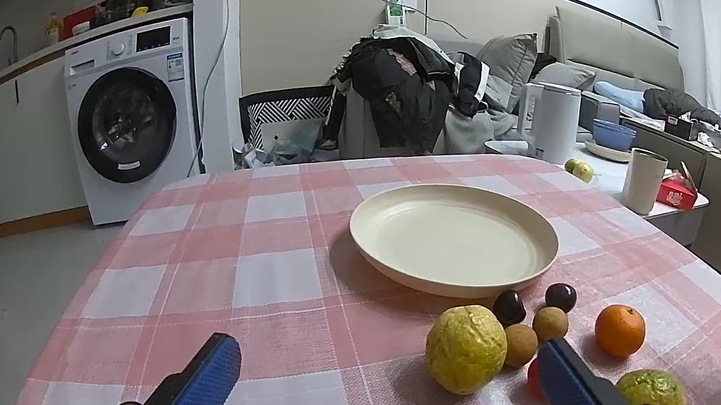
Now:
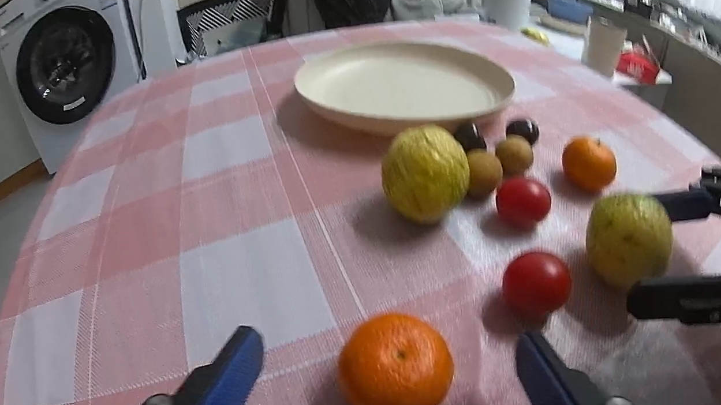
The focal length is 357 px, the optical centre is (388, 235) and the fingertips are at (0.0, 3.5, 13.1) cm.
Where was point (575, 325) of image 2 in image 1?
out of view
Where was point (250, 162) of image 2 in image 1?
[300, 302]
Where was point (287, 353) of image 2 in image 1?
out of view
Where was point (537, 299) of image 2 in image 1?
out of view
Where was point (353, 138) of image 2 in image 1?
[400, 292]
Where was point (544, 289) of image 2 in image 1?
out of view
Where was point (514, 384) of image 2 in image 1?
out of view
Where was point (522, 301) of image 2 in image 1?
out of view
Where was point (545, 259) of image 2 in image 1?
out of view
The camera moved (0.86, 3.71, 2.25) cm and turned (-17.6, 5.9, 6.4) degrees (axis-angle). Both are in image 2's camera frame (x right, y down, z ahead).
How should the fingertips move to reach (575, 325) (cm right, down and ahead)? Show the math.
Match in image 1: out of view, so can't triangulate
Estimated depth ≈ 17.6 cm
Right of the camera ≈ 10.5 cm
Down from the camera ≈ 5.1 cm
From the fingertips = (right, down, depth) - fingertips = (10.5, 5.1, 17.6) - (0.0, 3.5, 13.1) = (10.5, 1.6, 4.5) cm
Between the fingers? no
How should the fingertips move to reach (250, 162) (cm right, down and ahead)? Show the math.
Match in image 1: (300, 302)
Lens distortion: too large to triangulate
Estimated depth ≈ 28.5 cm
Right of the camera ≈ -11.9 cm
Down from the camera ≈ -6.2 cm
From the fingertips = (right, down, depth) - fingertips = (-11.9, -6.2, 28.5) - (0.0, 3.5, 13.1) = (-11.9, -9.7, 15.4) cm
Between the fingers? no
